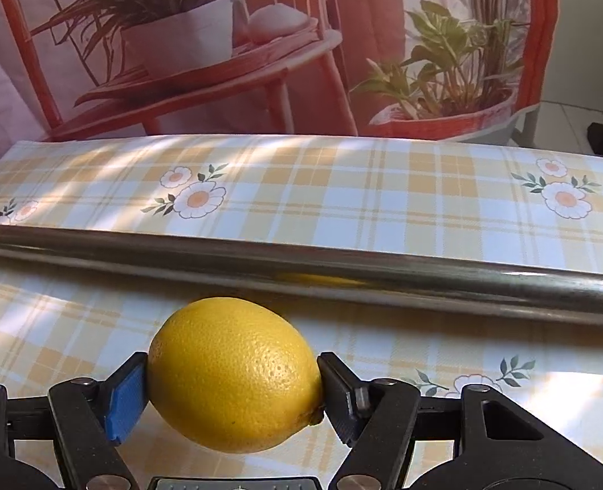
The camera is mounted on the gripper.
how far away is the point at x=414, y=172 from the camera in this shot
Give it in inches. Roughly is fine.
12 inches.

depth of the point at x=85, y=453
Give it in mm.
57 millimeters.

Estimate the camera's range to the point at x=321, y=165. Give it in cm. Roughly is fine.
31 centimeters.

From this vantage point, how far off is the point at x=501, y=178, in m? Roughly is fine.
0.28 meters.

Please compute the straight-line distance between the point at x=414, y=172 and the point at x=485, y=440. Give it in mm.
249 millimeters.

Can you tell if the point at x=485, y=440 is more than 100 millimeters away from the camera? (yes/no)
No.

